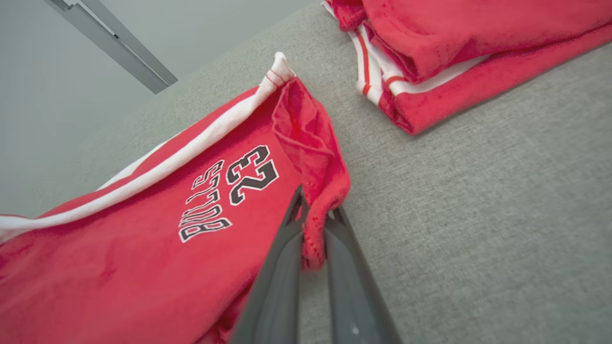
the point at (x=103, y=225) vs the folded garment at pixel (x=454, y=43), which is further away point at (x=103, y=225)
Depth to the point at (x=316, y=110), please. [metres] 0.124
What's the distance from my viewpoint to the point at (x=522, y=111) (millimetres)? 115
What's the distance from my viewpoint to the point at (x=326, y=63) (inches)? 7.3
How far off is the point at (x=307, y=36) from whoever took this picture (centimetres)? 22.2
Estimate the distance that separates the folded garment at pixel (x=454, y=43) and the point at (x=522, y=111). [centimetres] 4.8
